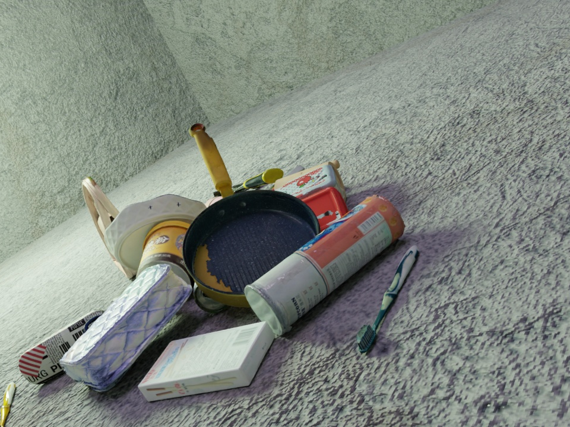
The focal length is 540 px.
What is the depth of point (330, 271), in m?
0.65
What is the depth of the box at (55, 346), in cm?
89.2
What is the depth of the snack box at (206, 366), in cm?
65.0
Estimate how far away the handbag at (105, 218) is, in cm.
122.3
